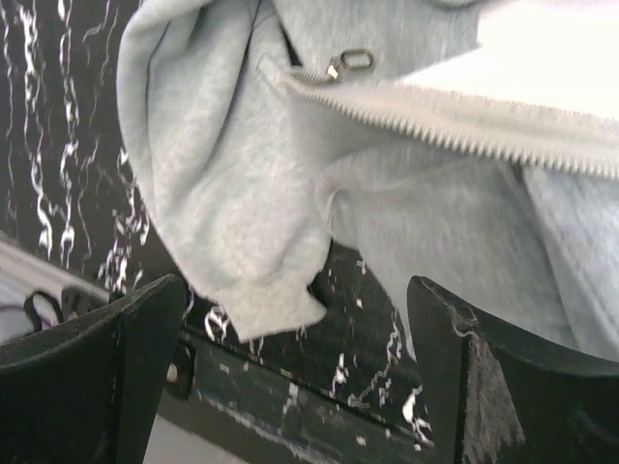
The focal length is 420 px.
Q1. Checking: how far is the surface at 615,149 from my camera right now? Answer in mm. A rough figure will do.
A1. 119

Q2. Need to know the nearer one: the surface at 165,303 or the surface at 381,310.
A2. surface at 165,303

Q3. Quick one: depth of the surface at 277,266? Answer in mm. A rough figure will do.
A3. 338

